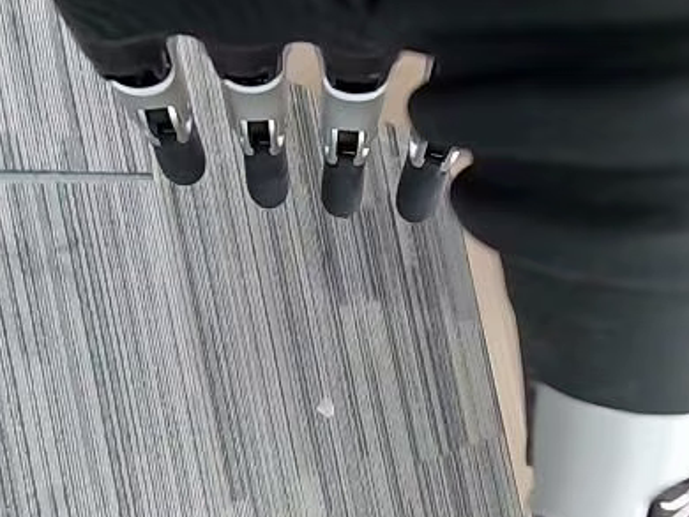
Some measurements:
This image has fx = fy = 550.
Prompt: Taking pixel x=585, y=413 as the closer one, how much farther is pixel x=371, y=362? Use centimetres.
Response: 70.0 cm

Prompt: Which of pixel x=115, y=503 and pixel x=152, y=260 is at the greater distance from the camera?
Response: pixel x=152, y=260

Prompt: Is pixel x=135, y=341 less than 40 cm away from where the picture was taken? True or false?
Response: false

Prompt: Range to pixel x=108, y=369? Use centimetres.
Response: 56.5 cm

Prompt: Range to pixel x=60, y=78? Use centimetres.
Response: 61.2 cm

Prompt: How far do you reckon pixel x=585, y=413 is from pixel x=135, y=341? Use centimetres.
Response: 58.7 cm

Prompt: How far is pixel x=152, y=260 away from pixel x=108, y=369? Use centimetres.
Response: 13.4 cm

